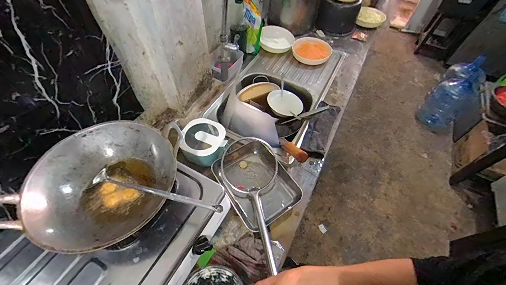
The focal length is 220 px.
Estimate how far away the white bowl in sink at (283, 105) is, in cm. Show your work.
Opposite edges: (267, 103), (303, 103)
Physical size ≈ 14.8 cm
Apparent size = 303 − 267 = 36 px
Depth = focal length × physical size / apparent size = 220 × 14.8 / 36 = 90.4 cm
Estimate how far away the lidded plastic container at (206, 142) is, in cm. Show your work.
Opposite edges: (203, 118), (203, 166)
Physical size ≈ 15.9 cm
Apparent size = 166 − 118 = 48 px
Depth = focal length × physical size / apparent size = 220 × 15.9 / 48 = 72.9 cm
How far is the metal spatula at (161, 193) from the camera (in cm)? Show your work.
Opposite edges: (93, 178), (223, 206)
Physical size ≈ 26.9 cm
Apparent size = √((223 − 93)² + (206 − 178)²) = 133 px
Depth = focal length × physical size / apparent size = 220 × 26.9 / 133 = 44.5 cm
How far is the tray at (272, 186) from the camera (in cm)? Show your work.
Opposite edges: (228, 146), (280, 217)
Physical size ≈ 26.9 cm
Apparent size = √((280 − 228)² + (217 − 146)²) = 88 px
Depth = focal length × physical size / apparent size = 220 × 26.9 / 88 = 67.2 cm
